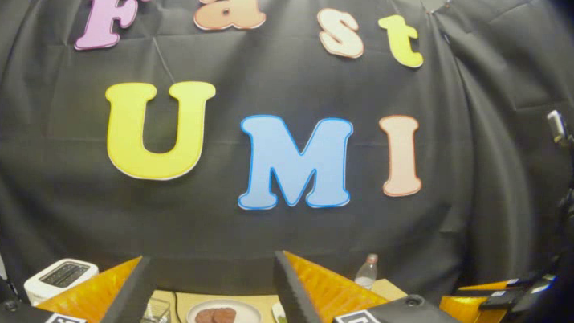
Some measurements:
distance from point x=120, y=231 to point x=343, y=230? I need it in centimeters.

74 centimeters

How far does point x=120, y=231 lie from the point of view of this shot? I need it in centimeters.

66 centimeters

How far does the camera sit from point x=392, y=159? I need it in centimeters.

91 centimeters

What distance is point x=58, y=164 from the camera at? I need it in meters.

0.59 meters

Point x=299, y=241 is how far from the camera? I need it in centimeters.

82 centimeters

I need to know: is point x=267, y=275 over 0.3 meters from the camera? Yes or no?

yes

